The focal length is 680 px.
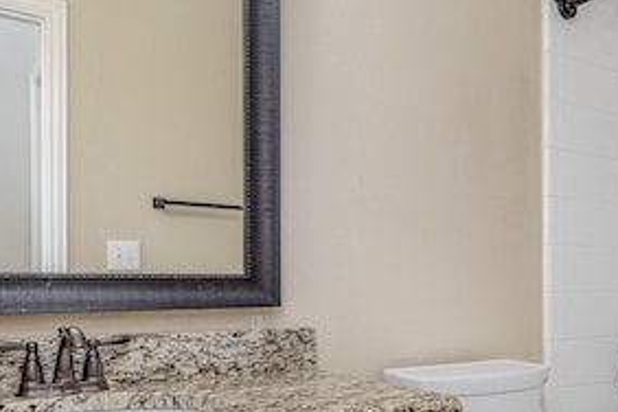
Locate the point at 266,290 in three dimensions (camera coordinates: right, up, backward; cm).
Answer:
(-9, -19, -150)

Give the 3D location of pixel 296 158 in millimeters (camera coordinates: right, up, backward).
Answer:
(-20, 103, -1614)

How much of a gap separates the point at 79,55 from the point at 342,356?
0.84m

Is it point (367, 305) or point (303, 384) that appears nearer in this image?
point (303, 384)

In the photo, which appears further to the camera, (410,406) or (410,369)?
(410,369)

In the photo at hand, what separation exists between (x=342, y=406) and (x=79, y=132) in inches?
29.6

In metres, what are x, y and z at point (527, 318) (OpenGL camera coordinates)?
(0.65, -0.34, -1.94)

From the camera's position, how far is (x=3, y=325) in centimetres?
129

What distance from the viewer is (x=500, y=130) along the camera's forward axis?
6.40 feet

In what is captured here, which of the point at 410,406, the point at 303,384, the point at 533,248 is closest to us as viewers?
the point at 410,406

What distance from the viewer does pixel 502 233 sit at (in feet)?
6.29

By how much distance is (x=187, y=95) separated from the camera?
150 centimetres

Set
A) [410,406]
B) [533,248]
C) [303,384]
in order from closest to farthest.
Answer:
[410,406] < [303,384] < [533,248]

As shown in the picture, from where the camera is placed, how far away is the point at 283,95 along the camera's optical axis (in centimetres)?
163

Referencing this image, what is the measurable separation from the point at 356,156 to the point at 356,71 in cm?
21

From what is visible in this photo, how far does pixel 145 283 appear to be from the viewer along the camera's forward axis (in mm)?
1393

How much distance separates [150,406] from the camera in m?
1.20

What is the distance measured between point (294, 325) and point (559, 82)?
116 centimetres

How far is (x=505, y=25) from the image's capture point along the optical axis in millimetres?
2004

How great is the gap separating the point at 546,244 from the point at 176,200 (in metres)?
1.13

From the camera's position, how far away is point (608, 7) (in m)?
2.23

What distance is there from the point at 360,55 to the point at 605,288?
1102 millimetres
